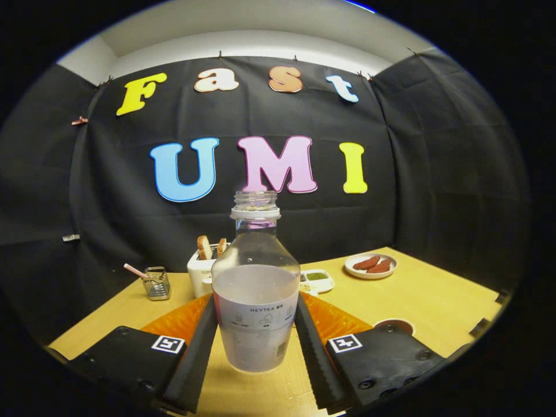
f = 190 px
1. Please report the distance between the lens and the white toast holder located at (202, 270).
a) 0.856 meters
b) 1.252 meters
c) 0.585 meters
d) 0.399 meters
d)
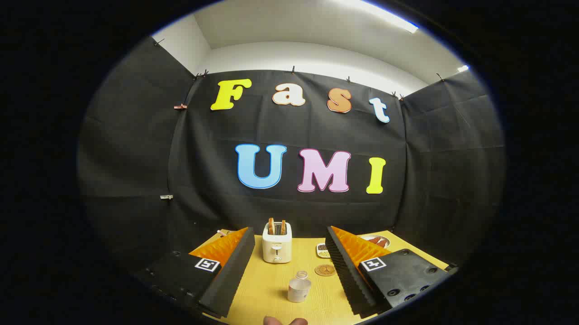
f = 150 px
2. Please report the distance between the lens and the point at (315, 229).
a) 2.882 meters
b) 0.887 meters
c) 1.599 meters
b)
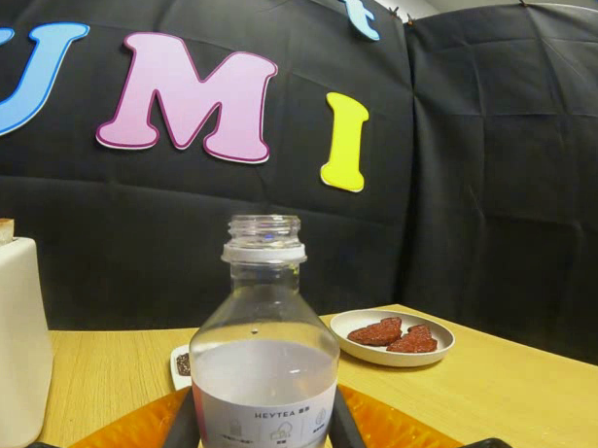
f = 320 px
3. Please report the distance between the lens and the orange mat located at (388, 427).
a) 0.091 meters
b) 0.051 meters
a)
